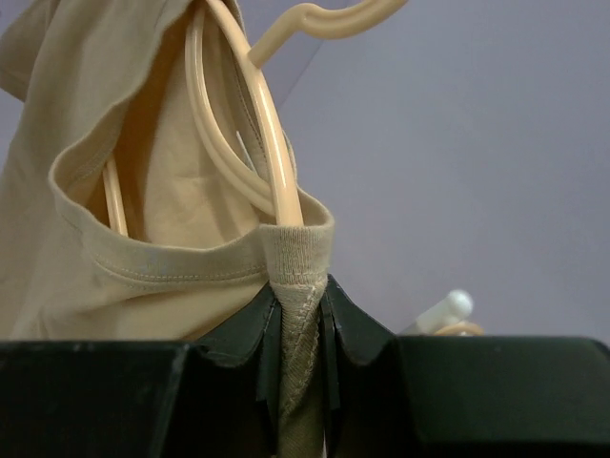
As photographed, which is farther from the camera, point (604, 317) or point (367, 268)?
point (367, 268)

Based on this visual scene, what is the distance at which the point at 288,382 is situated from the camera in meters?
0.105

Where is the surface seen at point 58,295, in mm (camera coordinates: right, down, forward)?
(-115, 32, 177)

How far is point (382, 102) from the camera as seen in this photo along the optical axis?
2.302 feet

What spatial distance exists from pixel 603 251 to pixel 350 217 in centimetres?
40.0

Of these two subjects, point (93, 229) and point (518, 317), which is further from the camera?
point (518, 317)

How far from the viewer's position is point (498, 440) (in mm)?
29

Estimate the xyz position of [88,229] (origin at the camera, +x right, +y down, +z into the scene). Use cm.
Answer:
(-9.1, 0.1, 15.9)

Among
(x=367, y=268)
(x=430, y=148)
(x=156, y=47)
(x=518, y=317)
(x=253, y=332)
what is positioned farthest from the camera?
(x=367, y=268)

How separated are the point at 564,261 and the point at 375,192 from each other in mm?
320

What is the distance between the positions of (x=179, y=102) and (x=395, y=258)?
1.814ft

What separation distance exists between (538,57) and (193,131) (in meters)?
0.556

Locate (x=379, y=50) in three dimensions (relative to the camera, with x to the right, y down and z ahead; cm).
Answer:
(14.8, -33.6, 70.9)

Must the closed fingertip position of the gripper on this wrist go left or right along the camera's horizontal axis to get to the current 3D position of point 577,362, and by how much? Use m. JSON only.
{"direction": "right", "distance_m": 0.024}

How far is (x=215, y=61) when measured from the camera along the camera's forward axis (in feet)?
0.555

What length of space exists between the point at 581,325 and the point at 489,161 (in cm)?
25.5

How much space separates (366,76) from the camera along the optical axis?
0.728m

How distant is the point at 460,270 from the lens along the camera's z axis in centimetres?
59.0

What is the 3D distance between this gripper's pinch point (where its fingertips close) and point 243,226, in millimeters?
36

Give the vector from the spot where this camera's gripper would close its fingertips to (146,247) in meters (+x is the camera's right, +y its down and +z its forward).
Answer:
(-0.062, -0.013, 0.001)

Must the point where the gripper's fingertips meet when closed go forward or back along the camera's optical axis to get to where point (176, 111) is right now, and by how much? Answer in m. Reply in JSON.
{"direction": "forward", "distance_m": 0.033}

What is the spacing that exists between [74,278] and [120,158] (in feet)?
0.204

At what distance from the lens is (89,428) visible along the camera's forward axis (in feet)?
0.096

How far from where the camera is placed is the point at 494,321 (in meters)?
0.552

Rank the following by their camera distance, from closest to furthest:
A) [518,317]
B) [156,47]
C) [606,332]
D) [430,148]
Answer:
[156,47] < [606,332] < [518,317] < [430,148]

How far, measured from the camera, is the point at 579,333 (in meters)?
0.483

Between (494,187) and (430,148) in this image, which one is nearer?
(494,187)
